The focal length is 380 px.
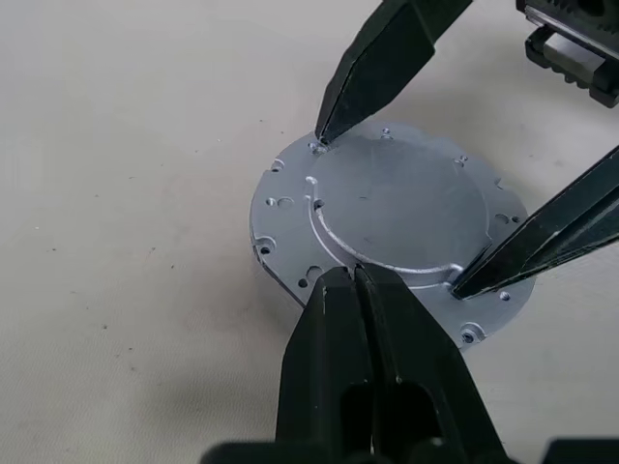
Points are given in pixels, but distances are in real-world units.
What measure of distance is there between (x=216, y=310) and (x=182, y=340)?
0.55 inches

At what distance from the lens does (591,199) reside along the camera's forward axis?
8.5 centimetres

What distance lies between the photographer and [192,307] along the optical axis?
0.413 feet

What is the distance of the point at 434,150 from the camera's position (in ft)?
0.462

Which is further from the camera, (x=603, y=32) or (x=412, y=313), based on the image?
(x=603, y=32)

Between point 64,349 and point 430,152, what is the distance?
0.138 metres

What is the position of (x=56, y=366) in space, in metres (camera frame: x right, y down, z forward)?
(-0.076, 0.039, 0.112)

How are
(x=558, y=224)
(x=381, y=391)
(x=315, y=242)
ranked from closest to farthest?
1. (x=381, y=391)
2. (x=558, y=224)
3. (x=315, y=242)

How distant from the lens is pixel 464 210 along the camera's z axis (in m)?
0.126

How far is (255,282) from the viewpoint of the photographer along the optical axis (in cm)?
13.4

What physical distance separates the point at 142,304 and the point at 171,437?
0.042 metres

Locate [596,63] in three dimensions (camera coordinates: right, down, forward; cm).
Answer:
(8.2, -4.9, 10.7)

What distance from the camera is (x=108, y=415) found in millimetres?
107

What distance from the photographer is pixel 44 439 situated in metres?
0.102

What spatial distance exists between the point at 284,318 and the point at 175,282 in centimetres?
3.9

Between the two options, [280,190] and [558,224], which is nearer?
[558,224]

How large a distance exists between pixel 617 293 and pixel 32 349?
210 mm

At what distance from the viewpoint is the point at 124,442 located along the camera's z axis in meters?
0.104

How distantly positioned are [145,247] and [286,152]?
2.40 inches

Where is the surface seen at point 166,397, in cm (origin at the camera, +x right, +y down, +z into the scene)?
(-4.2, 4.8, 11.1)

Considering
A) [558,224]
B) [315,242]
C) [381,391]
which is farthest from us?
[315,242]

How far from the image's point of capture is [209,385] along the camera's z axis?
0.373 ft

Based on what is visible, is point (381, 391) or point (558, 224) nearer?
point (381, 391)
